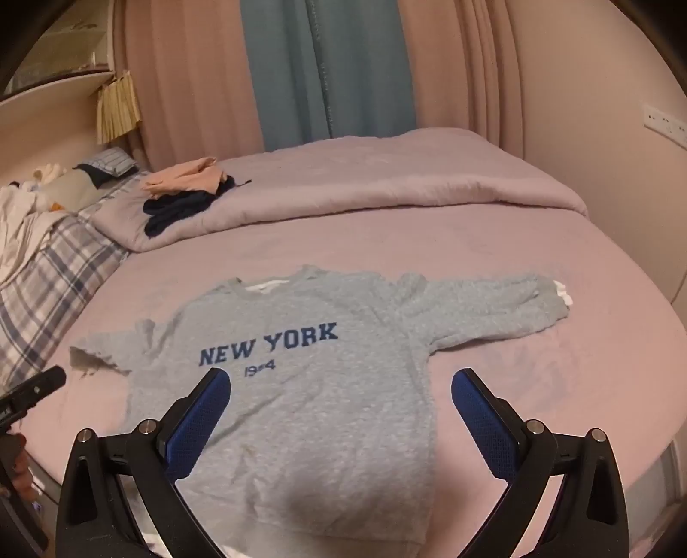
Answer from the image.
> Depth to the point at (211, 362), please. In millimeters, please. Tell me briefly.
Roughly 347 millimetres from the viewpoint.
> Tell me if the point at (464, 402) is beyond 180 millimetres from the camera.
No.
> How far into the scene is the point at (505, 314), counting from the camera? In millimeters, please. Answer in a sentence.
I'd estimate 333 millimetres.
> What's the range from the camera to the point at (327, 210)? In millimeters, please. Tell me briefly.
Approximately 653 millimetres.
> The point at (211, 362) is how far from the point at (265, 325)? In millimeters, please. Tell me briefly.
Around 101 millimetres.
> Estimate how far from the lens the point at (497, 422) is. In millimeters, please. Answer in a sentence.
It's 69 millimetres away.
> Less than 800 millimetres between the lens and the point at (265, 325)?
Yes.
